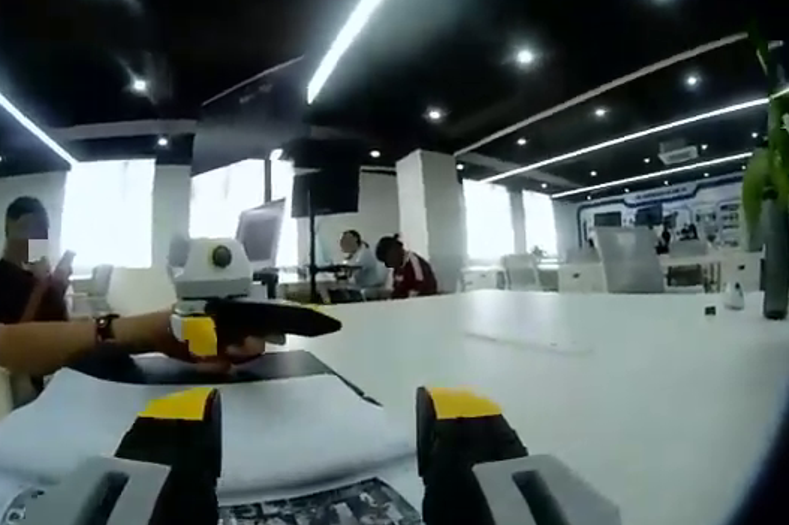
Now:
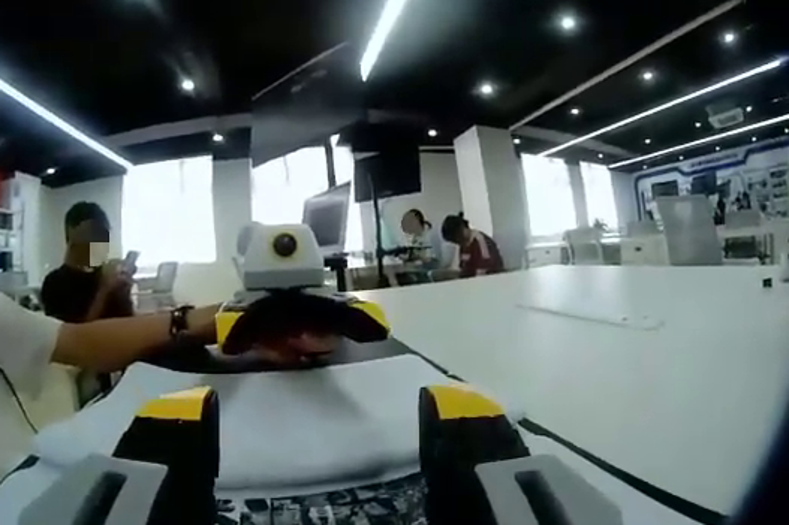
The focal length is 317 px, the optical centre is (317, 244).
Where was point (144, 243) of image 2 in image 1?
[81, 243]
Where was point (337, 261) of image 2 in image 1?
[267, 275]
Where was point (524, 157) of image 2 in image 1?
[466, 183]
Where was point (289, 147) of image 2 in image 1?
[232, 157]
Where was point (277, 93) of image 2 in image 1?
[226, 102]
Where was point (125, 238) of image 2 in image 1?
[63, 237]
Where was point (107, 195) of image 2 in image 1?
[49, 190]
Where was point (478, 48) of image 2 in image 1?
[431, 74]
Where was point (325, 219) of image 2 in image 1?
[258, 233]
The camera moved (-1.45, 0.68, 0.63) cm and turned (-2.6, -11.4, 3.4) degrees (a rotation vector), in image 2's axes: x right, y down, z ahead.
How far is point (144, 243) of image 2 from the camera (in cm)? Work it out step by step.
Match in image 1: (81, 243)
Lens distortion: too large to triangulate
Depth ~ 449.3 cm
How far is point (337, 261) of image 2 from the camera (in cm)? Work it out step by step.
Match in image 1: (267, 275)
Lens distortion: small
Without the rotation = (267, 275) rotated by (2.6, 11.4, -3.4) degrees = (332, 261)
Shift in x = 332 - 337 = -5 px, too small to triangulate
Depth ~ 108.0 cm
